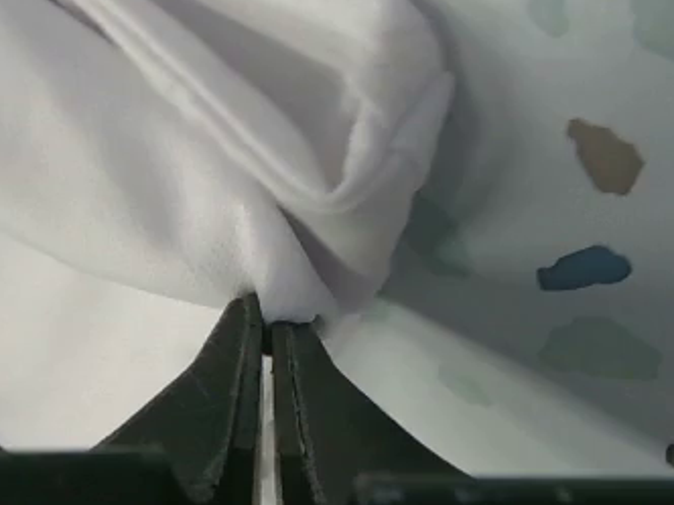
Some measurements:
Input: what is distance of the spot at (114, 215) to the camera
[inches] A rough figure will do. Just the number.
Output: 6
Input: what is distance of the spot at (624, 289) to the camera
[inches] A rough figure will do. Just the number.
Output: 4
Input: what is distance of the spot at (13, 355) to the camera
[inches] A rough figure will do. Just the number.
Output: 9
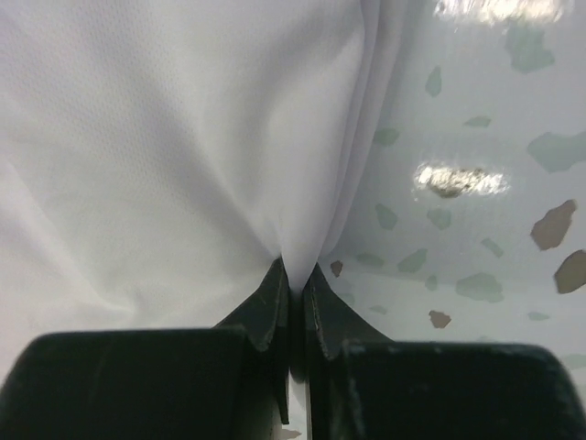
Input: what is distance of the spot at (504, 253) to the camera
[inches] A rough figure will do. Just the number.
Output: 5
Input: what is distance of the spot at (255, 299) to the camera
[inches] A rough figure will do. Just the number.
Output: 4
Input: what is distance of the spot at (438, 209) to the camera
[inches] A rough figure will do. Just the number.
Output: 5
